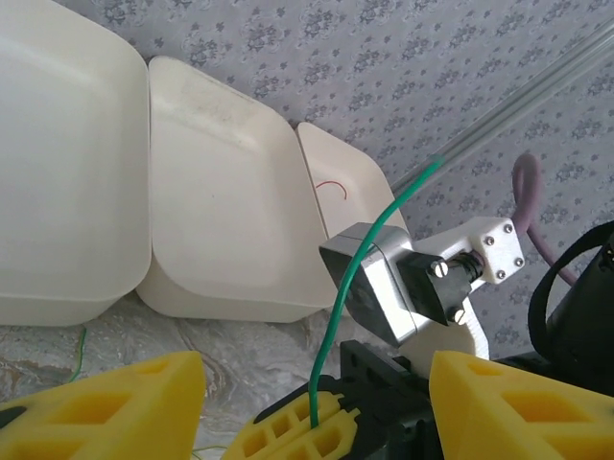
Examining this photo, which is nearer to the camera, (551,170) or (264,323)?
(264,323)

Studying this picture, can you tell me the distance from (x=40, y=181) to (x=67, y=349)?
0.577ft

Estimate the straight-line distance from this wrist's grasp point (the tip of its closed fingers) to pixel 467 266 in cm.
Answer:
6.7

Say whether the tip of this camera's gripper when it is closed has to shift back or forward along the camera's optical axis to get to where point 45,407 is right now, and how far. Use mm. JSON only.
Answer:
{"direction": "back", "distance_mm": 28}

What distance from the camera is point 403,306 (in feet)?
0.443

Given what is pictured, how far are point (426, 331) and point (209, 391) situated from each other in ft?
0.989

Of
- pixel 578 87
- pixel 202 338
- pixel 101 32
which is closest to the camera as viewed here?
pixel 202 338

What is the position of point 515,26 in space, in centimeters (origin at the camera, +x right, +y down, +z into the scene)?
(35.9, -35.9, 65.4)

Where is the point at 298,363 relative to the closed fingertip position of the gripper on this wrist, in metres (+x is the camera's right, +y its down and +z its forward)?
(-0.018, 0.136, 0.390)

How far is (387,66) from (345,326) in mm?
449

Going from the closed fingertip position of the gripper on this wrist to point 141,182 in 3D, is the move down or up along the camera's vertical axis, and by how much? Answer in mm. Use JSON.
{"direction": "up", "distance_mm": 84}

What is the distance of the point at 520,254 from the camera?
0.132 m

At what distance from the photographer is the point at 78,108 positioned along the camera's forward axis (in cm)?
45.7

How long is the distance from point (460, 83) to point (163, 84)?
54.9cm

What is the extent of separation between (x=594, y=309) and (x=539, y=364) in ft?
0.137

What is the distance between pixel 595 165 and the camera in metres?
0.703

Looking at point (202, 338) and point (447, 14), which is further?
point (447, 14)

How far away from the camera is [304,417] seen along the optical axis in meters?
0.153

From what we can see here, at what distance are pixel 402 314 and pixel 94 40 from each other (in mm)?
510

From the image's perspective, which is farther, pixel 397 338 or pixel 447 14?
pixel 447 14

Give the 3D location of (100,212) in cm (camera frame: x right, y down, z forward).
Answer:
(-22.8, -2.0, 40.3)

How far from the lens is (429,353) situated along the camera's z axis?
0.157 m

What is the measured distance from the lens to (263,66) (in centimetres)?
59.1

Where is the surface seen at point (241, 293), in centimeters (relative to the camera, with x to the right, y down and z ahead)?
(-8.9, 8.0, 47.6)

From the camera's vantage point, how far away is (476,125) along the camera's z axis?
2.790 ft

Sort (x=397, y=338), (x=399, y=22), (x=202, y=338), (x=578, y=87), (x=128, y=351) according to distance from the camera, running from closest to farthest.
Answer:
(x=397, y=338)
(x=128, y=351)
(x=202, y=338)
(x=399, y=22)
(x=578, y=87)

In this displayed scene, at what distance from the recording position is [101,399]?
72 mm
